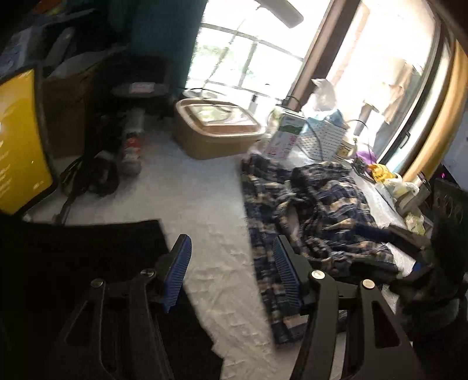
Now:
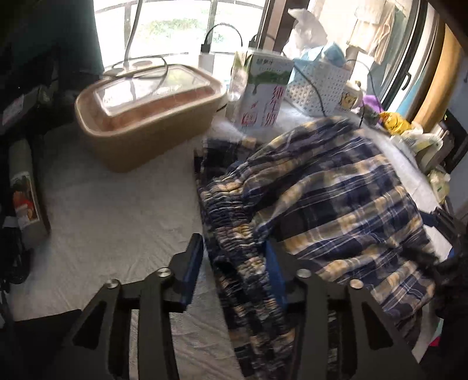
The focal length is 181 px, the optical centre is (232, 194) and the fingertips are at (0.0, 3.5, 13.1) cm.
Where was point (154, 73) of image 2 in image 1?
[225, 107]
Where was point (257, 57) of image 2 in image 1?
[287, 115]
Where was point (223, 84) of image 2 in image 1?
[262, 127]
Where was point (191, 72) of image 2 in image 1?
[245, 113]
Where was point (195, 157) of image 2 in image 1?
[242, 164]
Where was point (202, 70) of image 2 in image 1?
[251, 114]
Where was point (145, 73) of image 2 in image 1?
[220, 105]
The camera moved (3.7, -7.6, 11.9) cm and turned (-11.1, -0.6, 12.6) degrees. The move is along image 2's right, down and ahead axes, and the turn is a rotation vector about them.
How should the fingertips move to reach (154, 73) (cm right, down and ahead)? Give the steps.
Match in image 1: (225, 107)
Lens distortion: too large to triangulate
Depth by eye ~ 16.5 cm
Right of the camera ~ -9.4 cm
Down from the camera ~ -14.5 cm
From the fingertips = (right, down, depth) - fingertips = (-9.4, -14.5, 16.5) - (0.0, 3.5, 13.1) = (-9.4, -18.0, 3.4) cm
Is that point where the fingertips would close? no
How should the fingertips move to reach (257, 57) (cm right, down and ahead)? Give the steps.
Match in image 1: (287, 115)
Lens distortion: too large to triangulate
Depth by eye ~ 15.0 cm
Right of the camera ~ 2.6 cm
Down from the camera ~ -14.6 cm
From the fingertips = (right, down, depth) - fingertips = (2.6, -14.6, 15.0) - (0.0, 3.5, 13.1) = (2.6, -18.1, 1.9) cm
Is that point where the fingertips would close? no
